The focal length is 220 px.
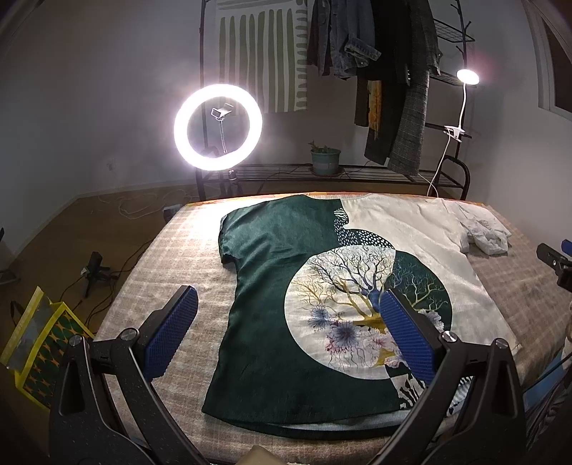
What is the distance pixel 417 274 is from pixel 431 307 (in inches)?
3.07

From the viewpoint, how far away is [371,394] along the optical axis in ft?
0.619

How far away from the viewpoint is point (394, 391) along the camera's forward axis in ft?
0.606

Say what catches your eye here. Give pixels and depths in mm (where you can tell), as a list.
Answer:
- bright ring light (218, 127)
- yellow patterned bag (39, 343)
- clip lamp (467, 77)
- checked bed cover (161, 272): 396 mm
- potted plant (324, 159): 971 mm

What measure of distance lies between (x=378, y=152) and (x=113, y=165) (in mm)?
1968

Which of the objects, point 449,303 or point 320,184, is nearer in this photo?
point 449,303

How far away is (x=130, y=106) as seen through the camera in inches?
43.93

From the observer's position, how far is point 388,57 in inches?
22.12

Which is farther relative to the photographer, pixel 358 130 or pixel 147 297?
pixel 358 130

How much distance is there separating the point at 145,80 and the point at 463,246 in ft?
6.005

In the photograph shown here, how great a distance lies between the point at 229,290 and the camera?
35.3 cm

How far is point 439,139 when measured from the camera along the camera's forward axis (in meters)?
1.338

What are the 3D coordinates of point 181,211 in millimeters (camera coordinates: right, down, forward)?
(-324, -50, 622)

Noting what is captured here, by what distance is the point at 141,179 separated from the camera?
145.9cm

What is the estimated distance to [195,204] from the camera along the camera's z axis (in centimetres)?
65.4

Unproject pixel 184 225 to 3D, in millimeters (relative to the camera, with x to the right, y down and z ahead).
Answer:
(-274, -6, 547)

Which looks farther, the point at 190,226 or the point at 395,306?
the point at 190,226

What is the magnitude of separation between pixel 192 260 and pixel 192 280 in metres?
0.062
